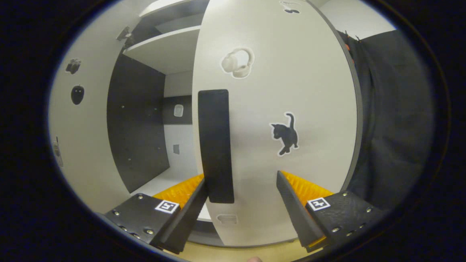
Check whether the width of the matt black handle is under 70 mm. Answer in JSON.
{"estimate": true}
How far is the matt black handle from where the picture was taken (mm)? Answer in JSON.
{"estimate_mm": 117}
